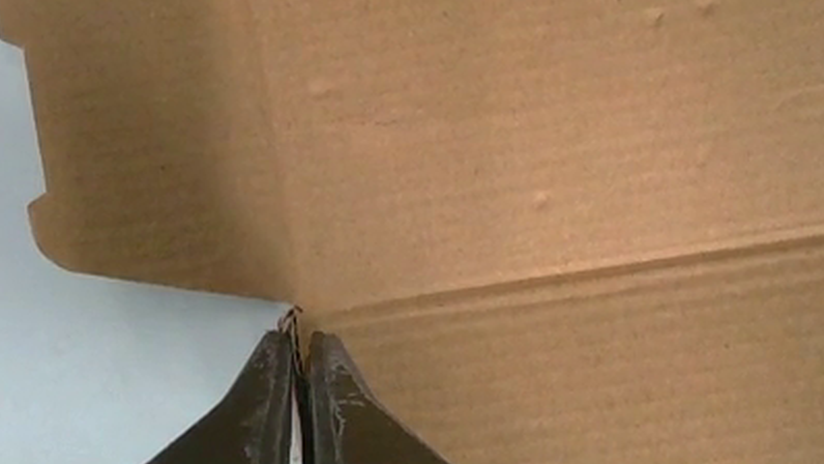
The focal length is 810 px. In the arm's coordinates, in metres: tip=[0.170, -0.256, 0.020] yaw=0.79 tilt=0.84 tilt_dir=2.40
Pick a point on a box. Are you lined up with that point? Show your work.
Box: pixel (570, 40)
Going straight down, the gripper lands at: (290, 317)
Error right in the picture ≈ 0.053 m
Error up in the picture ≈ 0.052 m
Picture right, in the arm's axes = (cos(yaw), sin(yaw)) = (cos(0.79), sin(0.79)) = (0.704, 0.710)
Picture up, in the arm's axes = (-sin(yaw), cos(yaw)) = (-0.710, 0.704)
Move = error right × picture right + error up × picture up = 0.053 × (0.704, 0.710) + 0.052 × (-0.710, 0.704) = (0.000, 0.074) m
Target = tip + move = (0.170, -0.256) + (0.000, 0.074) = (0.170, -0.182) m
Length of the move = √(0.000² + 0.074²) = 0.074 m
Lined up (within 0.02 m)? 0.074 ≥ 0.02, so no
